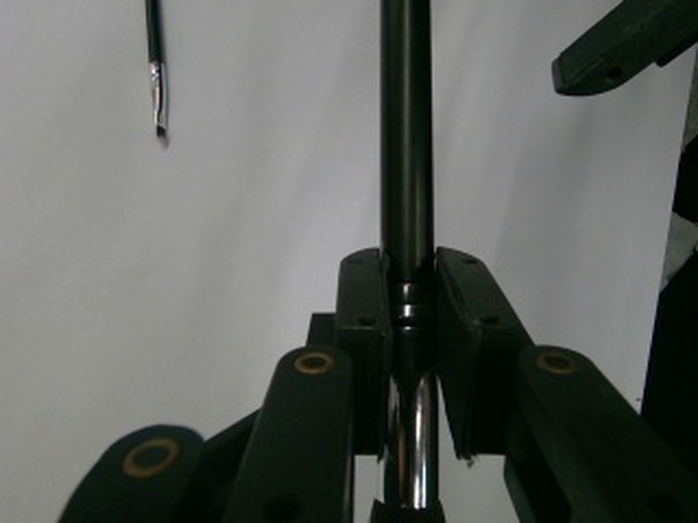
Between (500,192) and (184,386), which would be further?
(500,192)

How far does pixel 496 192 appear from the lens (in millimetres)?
201

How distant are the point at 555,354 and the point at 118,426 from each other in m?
0.16

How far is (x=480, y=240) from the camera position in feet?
0.64

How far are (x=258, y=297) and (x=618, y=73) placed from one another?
137mm

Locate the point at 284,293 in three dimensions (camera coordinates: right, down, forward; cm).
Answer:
(-2.5, 1.2, 18.6)

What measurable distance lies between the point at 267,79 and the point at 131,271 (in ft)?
0.33

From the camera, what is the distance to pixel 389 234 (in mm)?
91

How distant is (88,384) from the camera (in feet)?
0.57

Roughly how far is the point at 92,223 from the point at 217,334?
2.64 inches

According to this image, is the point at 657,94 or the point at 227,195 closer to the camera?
the point at 227,195

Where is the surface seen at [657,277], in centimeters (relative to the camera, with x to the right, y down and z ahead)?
(13.1, 0.7, 19.6)

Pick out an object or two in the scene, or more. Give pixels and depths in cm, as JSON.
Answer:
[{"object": "black rod", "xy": [404, 131], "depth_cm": 8.9}]

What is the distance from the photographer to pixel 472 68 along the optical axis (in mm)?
214

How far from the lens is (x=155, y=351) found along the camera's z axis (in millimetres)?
178

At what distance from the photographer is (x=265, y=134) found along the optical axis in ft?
0.66

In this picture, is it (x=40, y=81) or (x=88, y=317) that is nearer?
(x=88, y=317)

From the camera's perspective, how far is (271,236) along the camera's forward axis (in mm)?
191
